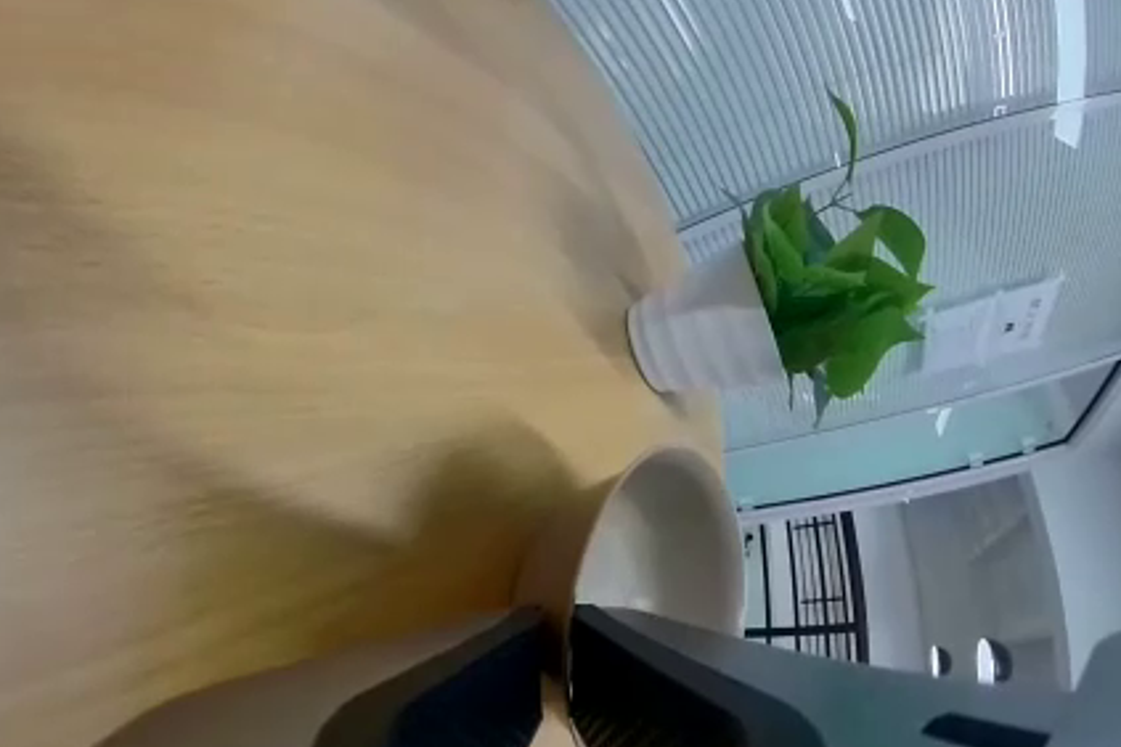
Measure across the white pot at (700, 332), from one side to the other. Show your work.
True size ≈ 7.9 cm
Opposite edges: (683, 282), (717, 388)
Size in the image = √((717 - 683)² + (388 - 282)²) = 111 px
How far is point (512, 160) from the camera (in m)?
0.223
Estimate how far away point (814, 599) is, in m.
2.045
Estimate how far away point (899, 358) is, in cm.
105.5
